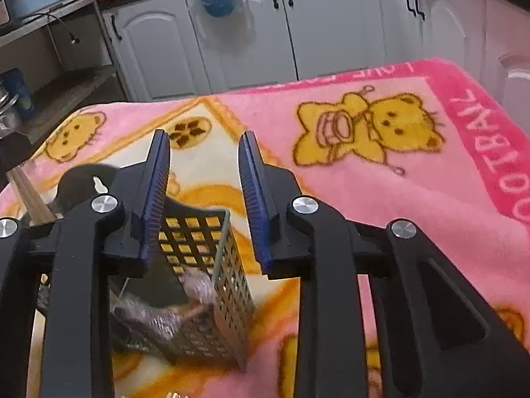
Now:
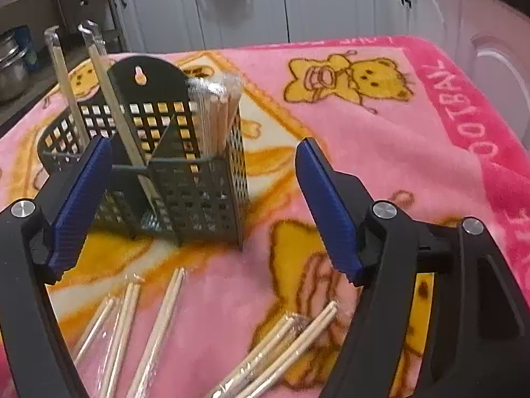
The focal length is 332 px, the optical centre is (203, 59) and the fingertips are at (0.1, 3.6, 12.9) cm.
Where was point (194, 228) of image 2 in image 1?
[184, 352]
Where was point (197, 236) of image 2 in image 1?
[189, 358]
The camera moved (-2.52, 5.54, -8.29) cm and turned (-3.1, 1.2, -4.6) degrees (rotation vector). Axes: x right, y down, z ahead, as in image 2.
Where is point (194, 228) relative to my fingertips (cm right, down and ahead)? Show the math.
Match in image 1: (184, 352)
Lens distortion: too large to triangulate
Estimated depth ~ 26.5 cm
Right of the camera ~ -0.8 cm
Down from the camera ~ 14.8 cm
From the fingertips = (right, down, depth) - fingertips = (-0.8, 14.8, 26.5) - (0.1, 3.6, 12.9) = (-0.9, 11.2, 13.6) cm
Would closing now pinch that exact spot? no
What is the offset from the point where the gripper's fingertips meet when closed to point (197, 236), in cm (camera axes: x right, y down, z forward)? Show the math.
Match in image 1: (189, 358)
Lens distortion: too large to triangulate
Estimated depth ~ 27.0 cm
Right of the camera ~ -0.6 cm
Down from the camera ~ 15.9 cm
From the fingertips = (right, down, depth) - fingertips = (-0.6, 15.9, 27.0) - (0.1, 3.6, 12.9) = (-0.7, 12.3, 14.1) cm
Would closing now pinch that exact spot? no
